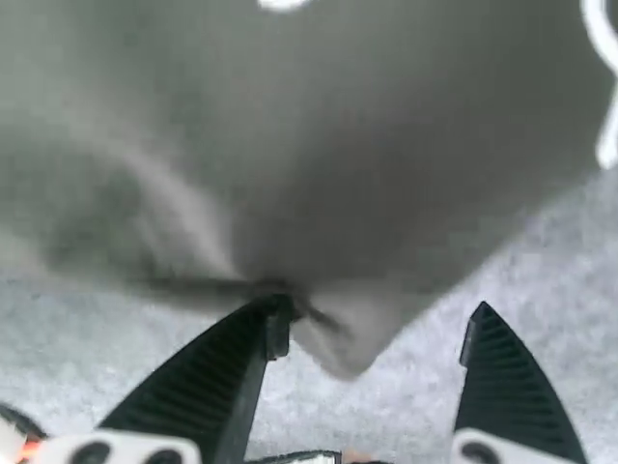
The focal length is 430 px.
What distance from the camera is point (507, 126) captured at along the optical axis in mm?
103

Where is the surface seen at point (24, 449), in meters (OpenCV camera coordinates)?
(-0.145, 0.107, 0.213)

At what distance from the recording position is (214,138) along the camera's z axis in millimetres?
104

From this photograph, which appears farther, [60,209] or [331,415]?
[331,415]

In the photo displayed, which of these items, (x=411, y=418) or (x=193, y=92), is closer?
(x=193, y=92)

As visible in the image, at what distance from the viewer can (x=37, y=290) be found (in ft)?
0.46

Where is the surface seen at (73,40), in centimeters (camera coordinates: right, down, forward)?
(-4.9, -3.8, 8.7)

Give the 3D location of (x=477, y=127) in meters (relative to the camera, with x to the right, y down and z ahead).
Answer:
(0.037, -0.025, 0.103)

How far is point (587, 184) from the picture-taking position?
114mm

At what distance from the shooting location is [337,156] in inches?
4.25

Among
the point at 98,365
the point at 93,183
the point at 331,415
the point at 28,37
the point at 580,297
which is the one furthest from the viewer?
the point at 331,415

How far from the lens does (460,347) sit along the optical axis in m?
0.17

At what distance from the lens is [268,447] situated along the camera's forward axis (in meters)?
0.24

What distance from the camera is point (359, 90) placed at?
3.81 inches

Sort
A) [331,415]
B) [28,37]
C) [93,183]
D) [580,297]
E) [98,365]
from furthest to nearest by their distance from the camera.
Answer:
[331,415] → [98,365] → [580,297] → [93,183] → [28,37]

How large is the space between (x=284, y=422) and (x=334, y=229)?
133 mm

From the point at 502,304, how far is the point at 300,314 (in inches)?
2.72

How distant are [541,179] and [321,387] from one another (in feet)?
0.41

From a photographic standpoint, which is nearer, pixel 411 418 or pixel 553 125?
pixel 553 125

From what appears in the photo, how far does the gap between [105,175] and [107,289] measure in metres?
0.05

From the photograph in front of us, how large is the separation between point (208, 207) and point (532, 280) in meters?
0.10

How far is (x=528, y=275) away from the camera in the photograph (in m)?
0.14

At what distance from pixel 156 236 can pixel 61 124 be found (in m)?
0.04
